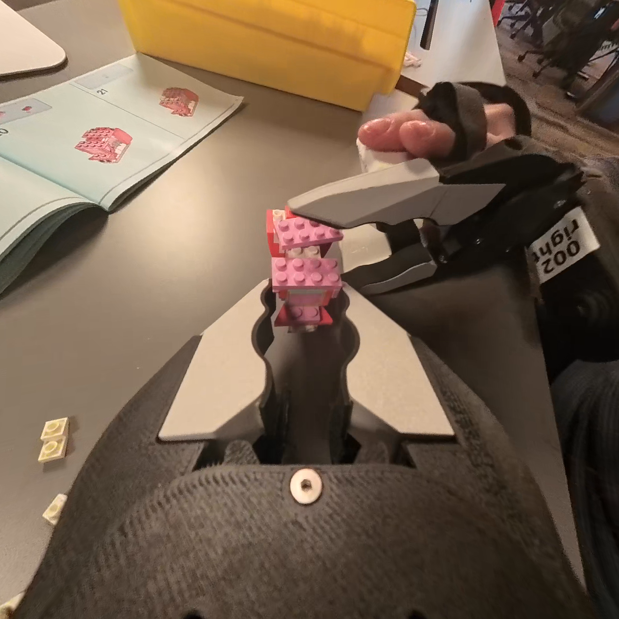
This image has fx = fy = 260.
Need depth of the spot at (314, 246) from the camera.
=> around 126 mm
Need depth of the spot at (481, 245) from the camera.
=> around 163 mm
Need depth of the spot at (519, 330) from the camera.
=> around 222 mm
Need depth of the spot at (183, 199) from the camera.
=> around 202 mm
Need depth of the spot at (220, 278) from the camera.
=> around 179 mm
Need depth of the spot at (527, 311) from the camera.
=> around 236 mm
